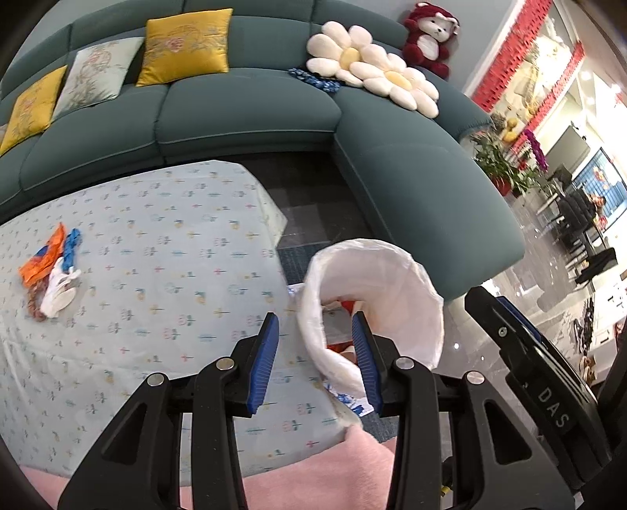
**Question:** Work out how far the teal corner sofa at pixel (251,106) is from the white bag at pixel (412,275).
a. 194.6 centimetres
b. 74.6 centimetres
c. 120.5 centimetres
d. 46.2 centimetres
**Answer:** b

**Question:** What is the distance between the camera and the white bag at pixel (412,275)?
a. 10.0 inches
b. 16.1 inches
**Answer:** b

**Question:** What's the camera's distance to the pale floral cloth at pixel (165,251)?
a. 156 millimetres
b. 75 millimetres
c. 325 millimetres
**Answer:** c

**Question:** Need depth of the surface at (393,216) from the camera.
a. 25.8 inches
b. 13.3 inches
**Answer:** a

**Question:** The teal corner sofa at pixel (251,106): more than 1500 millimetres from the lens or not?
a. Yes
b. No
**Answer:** b

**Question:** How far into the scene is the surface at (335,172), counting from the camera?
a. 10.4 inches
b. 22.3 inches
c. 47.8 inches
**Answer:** c

